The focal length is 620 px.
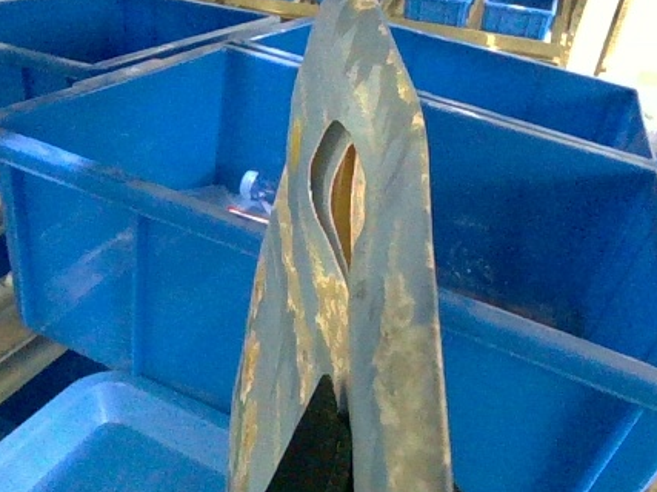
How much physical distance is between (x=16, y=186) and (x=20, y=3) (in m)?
0.626

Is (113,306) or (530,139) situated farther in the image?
(530,139)

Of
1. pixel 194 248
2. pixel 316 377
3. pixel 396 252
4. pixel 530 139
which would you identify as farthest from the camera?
pixel 530 139

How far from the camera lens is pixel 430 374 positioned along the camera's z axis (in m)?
0.068

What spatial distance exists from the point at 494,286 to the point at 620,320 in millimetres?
178

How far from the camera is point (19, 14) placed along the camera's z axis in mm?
868

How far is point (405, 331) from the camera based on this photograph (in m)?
0.072

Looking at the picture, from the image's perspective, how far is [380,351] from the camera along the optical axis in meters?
0.074

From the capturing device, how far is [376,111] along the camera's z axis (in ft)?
0.302

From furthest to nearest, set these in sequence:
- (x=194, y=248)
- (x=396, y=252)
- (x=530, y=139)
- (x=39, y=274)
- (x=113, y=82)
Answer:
(x=530, y=139) > (x=113, y=82) > (x=39, y=274) > (x=194, y=248) > (x=396, y=252)

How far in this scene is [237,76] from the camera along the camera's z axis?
0.668 meters

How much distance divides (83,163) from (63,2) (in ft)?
2.314

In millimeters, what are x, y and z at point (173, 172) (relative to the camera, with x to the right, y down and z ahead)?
(-160, -75, 625)

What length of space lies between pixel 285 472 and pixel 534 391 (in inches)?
10.81

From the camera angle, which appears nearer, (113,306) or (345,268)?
(345,268)

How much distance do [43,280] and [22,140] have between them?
0.104 meters

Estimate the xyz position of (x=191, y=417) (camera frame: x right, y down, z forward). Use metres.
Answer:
(-0.093, 0.117, 0.410)

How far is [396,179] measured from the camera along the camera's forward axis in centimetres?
8.1

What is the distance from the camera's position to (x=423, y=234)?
0.241 feet

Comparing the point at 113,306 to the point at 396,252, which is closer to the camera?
the point at 396,252

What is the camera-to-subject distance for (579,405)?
1.033 feet

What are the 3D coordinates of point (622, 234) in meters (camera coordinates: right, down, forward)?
(0.269, -0.010, 0.579)

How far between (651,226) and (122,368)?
427 mm
